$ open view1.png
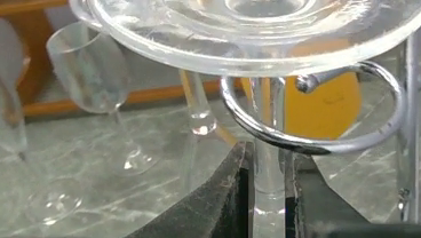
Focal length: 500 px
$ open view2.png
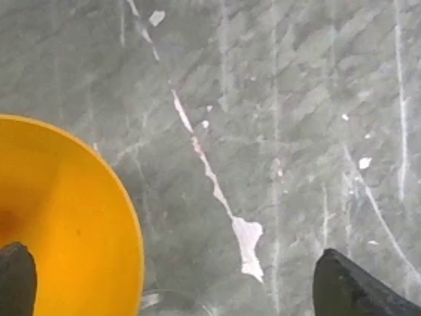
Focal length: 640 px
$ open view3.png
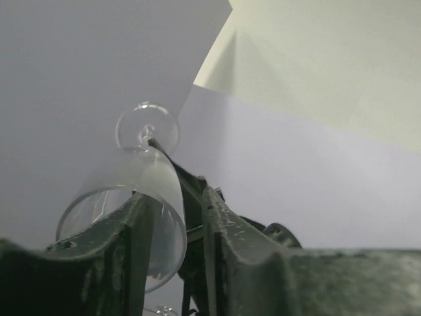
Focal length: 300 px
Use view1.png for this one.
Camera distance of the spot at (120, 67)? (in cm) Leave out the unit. 55.2
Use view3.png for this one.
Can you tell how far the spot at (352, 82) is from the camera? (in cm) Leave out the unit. 97.6
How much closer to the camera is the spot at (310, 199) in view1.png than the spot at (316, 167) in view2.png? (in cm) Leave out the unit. 26.2
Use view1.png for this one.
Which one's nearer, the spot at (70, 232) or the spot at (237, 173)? spot at (237, 173)
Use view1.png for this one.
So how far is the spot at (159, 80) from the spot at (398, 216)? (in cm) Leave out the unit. 40.3
